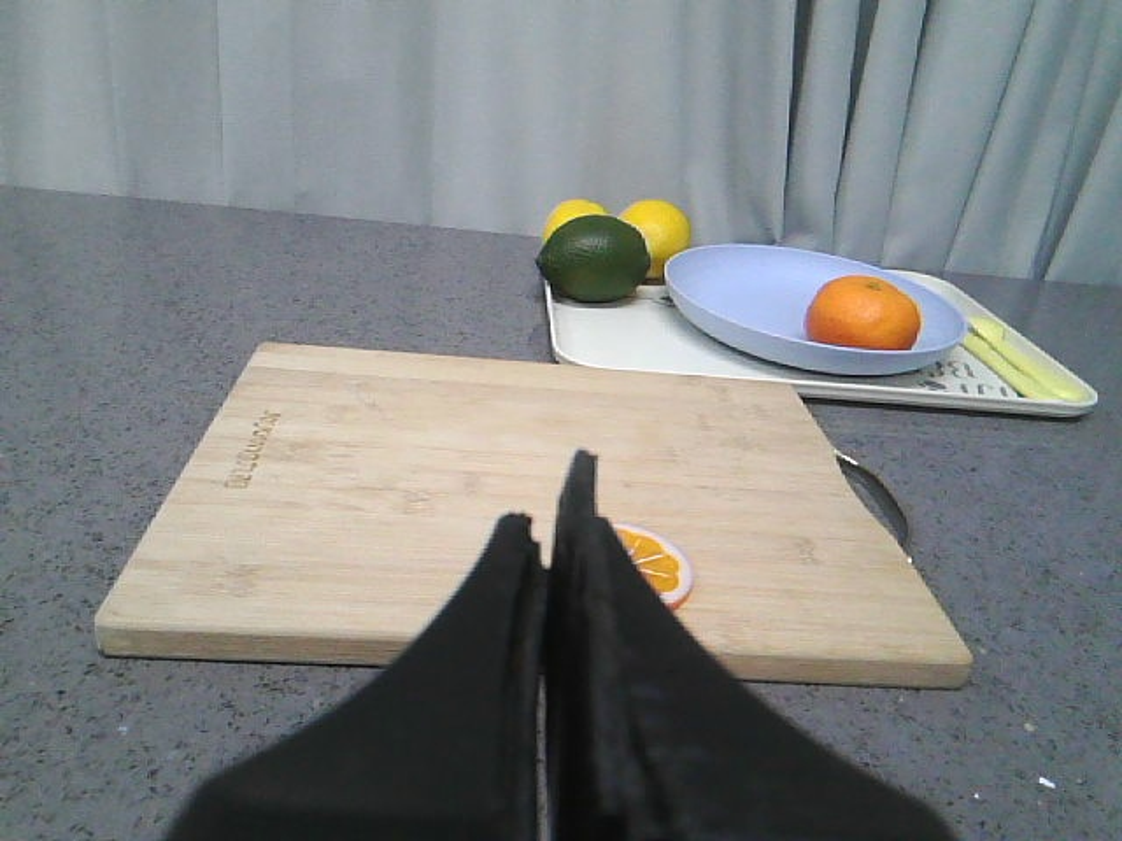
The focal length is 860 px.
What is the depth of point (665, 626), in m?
0.088
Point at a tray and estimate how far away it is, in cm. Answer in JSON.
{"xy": [637, 333], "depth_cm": 63.8}
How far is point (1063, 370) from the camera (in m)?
0.629
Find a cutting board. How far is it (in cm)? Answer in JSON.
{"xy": [340, 494], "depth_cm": 38.8}
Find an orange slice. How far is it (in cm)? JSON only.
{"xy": [656, 556], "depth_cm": 36.7}
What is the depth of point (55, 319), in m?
0.552
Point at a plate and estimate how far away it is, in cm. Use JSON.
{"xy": [745, 296], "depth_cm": 73.2}
